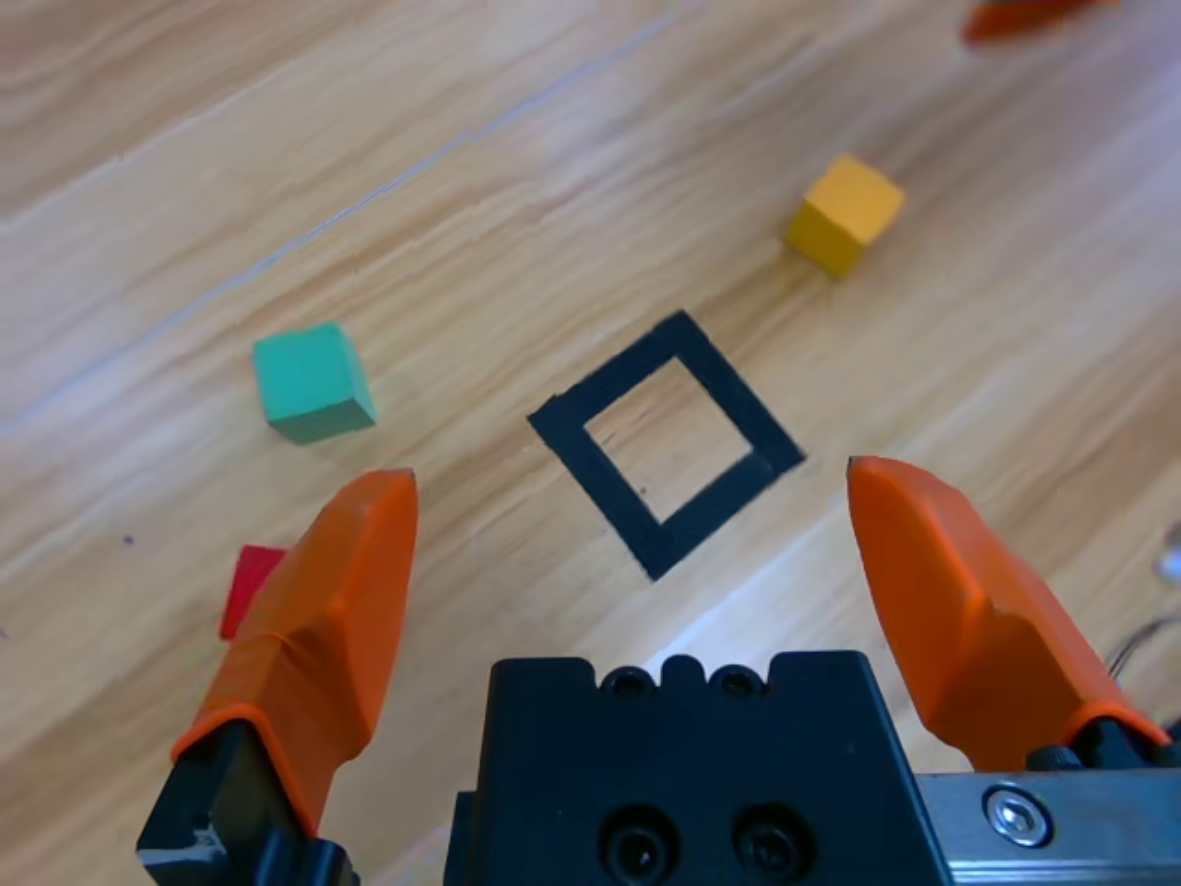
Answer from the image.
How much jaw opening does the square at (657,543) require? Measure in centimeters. 9.9
